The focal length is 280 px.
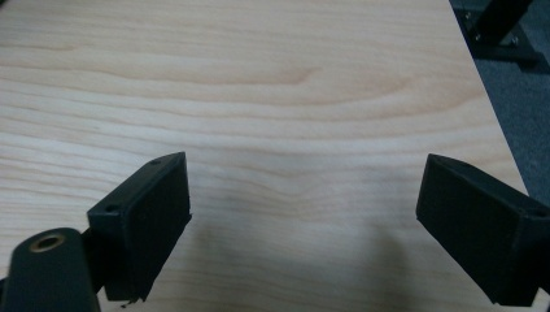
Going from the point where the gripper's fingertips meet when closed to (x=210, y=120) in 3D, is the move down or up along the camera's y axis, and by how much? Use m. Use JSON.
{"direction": "up", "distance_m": 0.023}

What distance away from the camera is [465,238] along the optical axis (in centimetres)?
7.4

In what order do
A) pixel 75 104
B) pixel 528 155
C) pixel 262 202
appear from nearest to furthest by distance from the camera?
pixel 262 202 < pixel 75 104 < pixel 528 155

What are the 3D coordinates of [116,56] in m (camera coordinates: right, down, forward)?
(-0.086, -0.054, 0.152)

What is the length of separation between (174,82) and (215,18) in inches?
2.19

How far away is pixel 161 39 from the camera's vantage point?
0.525 ft

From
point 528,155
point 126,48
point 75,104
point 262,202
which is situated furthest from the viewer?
point 528,155

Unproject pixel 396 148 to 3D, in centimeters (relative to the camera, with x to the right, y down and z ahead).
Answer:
(5.5, -0.3, 12.7)

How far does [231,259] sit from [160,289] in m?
0.026

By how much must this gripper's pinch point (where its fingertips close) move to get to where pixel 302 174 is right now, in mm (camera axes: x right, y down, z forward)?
(3, 2, 7)

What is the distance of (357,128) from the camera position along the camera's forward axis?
13.2 cm

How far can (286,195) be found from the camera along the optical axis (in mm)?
114

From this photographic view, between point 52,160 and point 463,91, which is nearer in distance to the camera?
point 52,160

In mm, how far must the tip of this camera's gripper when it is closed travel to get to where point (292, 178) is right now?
7

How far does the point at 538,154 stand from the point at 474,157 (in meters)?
1.133

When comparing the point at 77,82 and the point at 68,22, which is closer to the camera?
the point at 77,82

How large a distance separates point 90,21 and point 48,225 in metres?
0.124

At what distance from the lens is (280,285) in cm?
9.8

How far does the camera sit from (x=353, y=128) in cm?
13.2

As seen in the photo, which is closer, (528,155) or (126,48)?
(126,48)

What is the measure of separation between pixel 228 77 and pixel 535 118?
1297 mm

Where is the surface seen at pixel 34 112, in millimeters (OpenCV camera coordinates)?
(-113, -20, 132)

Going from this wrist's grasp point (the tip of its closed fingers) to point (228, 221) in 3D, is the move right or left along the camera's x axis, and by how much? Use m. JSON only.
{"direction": "left", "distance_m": 0.026}

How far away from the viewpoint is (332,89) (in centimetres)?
14.5

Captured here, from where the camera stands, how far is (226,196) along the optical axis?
11.3 cm

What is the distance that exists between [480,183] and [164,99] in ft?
0.428

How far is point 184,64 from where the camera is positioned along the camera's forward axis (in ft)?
0.493
